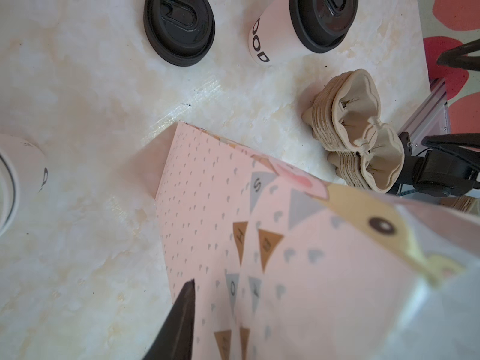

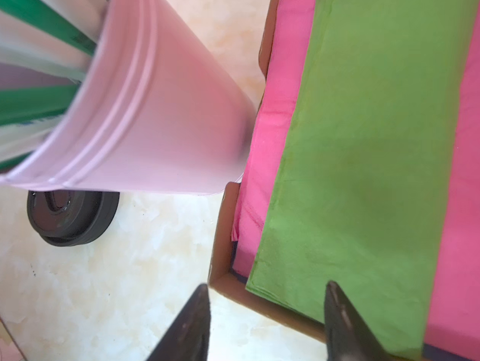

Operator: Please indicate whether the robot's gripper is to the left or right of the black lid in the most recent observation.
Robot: right
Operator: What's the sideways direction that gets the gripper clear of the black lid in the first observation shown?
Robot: left
